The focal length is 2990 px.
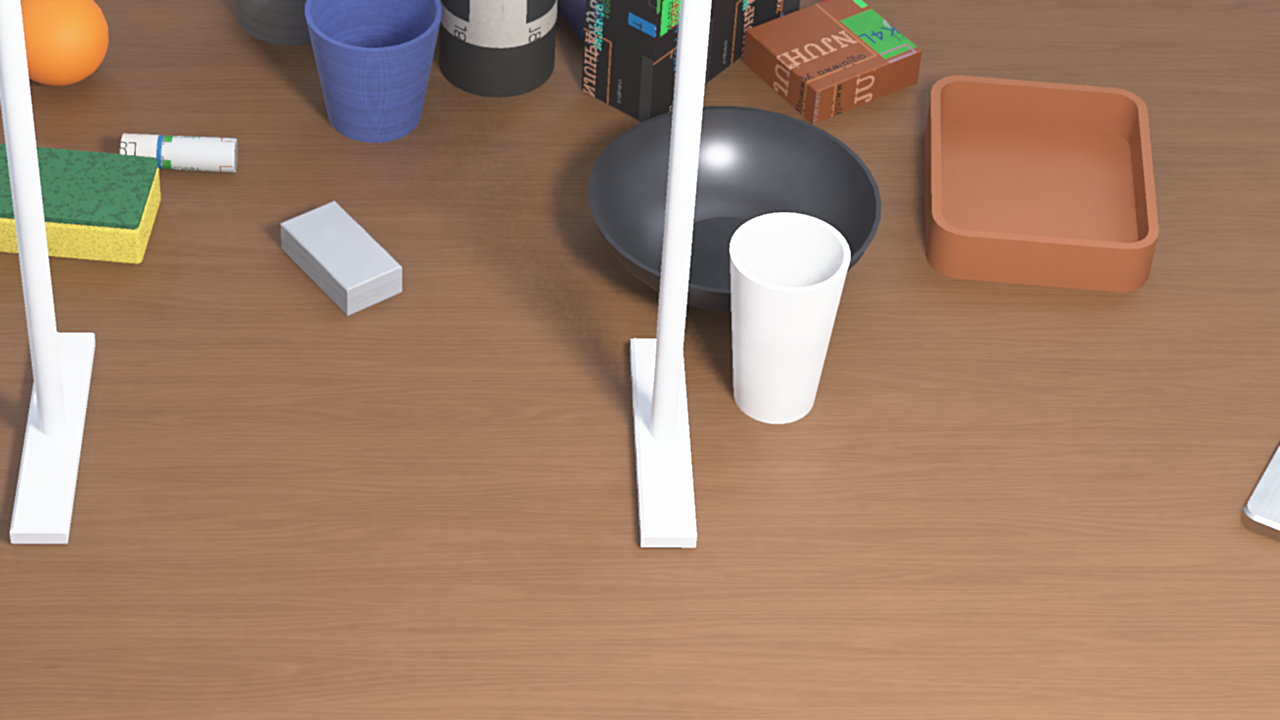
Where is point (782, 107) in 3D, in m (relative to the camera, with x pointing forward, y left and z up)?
(1.933, -0.092, 0.163)

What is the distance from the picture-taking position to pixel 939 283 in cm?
181.3

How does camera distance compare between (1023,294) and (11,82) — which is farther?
(1023,294)

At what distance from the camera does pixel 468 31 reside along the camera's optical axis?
189.5 cm

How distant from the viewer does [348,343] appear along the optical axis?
1.747 m

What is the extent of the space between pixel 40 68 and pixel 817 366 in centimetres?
54.5

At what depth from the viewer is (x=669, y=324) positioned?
162.3 cm

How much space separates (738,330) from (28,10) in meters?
0.521

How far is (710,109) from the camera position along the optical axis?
6.059ft

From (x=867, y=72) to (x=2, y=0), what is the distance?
2.128 ft

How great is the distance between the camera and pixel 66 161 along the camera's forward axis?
5.919 feet

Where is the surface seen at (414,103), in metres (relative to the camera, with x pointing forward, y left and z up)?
(1.876, 0.141, 0.161)

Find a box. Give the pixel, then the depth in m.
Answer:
[831, 57], 1.929 m

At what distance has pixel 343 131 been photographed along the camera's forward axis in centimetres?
188.6

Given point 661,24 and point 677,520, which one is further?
point 661,24

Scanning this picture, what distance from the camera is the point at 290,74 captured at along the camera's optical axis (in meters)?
1.933

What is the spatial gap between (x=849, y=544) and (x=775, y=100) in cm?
39.7

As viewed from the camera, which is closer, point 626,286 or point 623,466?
point 623,466

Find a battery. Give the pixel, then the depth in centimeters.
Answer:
(184,151), 184.1 centimeters
